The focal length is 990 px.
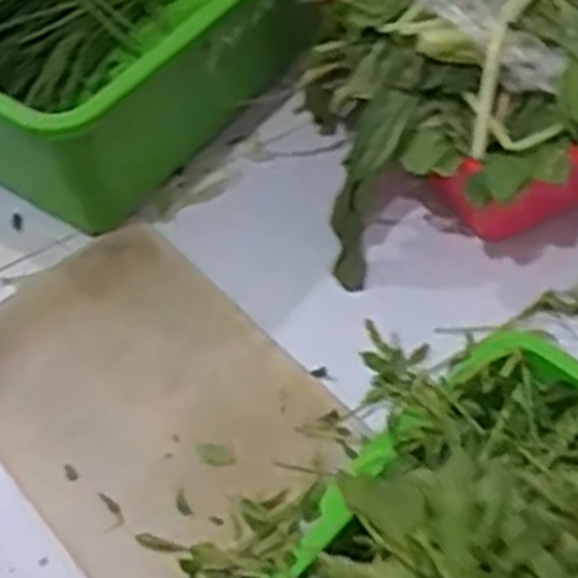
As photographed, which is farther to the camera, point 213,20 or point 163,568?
point 213,20

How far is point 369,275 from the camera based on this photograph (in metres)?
0.730

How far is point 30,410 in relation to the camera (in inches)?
26.01

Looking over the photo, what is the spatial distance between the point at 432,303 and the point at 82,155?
303 millimetres

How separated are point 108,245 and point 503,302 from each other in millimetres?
298

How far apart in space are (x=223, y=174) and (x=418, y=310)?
0.200 metres

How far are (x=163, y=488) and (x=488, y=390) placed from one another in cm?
21.4

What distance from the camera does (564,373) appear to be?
0.566 m

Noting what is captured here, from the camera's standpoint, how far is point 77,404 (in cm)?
66.4

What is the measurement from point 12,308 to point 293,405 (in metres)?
0.225

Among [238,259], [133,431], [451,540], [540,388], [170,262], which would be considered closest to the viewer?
[451,540]

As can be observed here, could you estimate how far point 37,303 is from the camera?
718 mm

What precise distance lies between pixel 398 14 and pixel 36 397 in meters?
0.370

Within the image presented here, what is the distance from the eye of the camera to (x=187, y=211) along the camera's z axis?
0.784m

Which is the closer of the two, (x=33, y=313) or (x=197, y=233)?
(x=33, y=313)

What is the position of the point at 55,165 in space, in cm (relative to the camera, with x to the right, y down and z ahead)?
(-19.0, -10.1, 79.6)

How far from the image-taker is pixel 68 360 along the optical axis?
68.5 cm

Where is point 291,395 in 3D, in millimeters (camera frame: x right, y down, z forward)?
(1, 71, 661)

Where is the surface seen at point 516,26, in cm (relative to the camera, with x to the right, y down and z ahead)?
(15.6, -18.1, 67.7)

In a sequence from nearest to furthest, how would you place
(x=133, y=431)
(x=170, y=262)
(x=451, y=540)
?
1. (x=451, y=540)
2. (x=133, y=431)
3. (x=170, y=262)

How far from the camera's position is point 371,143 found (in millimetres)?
677

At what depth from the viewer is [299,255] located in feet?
2.750
